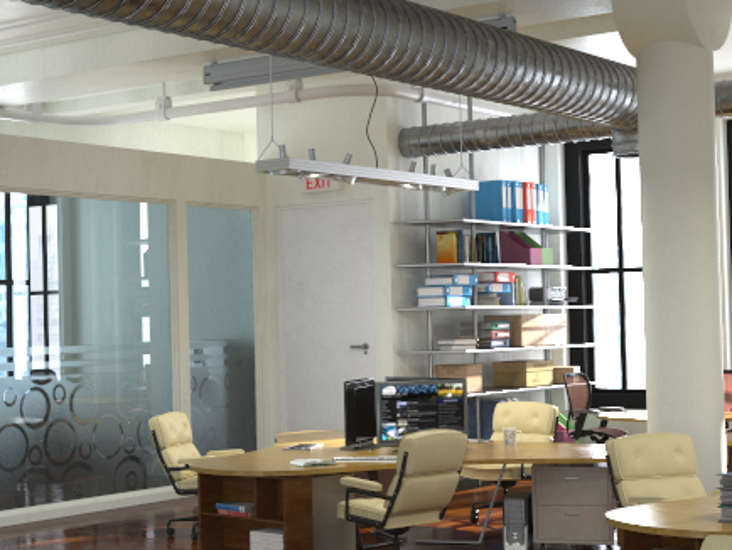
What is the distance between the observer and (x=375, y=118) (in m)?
15.9

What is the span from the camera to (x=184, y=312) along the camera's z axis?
15259mm

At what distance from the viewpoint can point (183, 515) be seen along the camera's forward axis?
45.0 ft

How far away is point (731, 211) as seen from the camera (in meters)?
18.0

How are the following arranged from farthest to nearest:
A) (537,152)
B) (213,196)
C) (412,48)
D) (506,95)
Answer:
(537,152), (213,196), (506,95), (412,48)

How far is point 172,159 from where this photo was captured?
49.8ft

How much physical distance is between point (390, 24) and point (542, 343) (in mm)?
8430

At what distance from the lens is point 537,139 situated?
15.3 metres

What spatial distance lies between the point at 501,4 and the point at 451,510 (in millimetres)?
4885

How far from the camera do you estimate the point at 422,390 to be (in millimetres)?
11904

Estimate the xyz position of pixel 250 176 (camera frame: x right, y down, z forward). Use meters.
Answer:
(-1.26, -1.08, 16.34)

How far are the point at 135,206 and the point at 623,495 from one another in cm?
663

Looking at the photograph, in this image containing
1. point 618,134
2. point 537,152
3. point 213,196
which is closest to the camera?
point 618,134

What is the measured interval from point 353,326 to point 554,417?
3104 mm

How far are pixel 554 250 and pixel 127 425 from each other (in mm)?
6534

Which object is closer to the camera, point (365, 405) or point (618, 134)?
point (365, 405)

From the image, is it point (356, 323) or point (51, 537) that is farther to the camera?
point (356, 323)

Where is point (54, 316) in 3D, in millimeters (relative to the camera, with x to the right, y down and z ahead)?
(-2877, 384, 13688)

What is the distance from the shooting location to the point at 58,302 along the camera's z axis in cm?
1374

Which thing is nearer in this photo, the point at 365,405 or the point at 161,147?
the point at 365,405

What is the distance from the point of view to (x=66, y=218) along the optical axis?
13882mm

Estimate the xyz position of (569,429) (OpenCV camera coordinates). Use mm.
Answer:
(2298, 1798, 18189)

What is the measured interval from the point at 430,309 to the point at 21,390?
178 inches
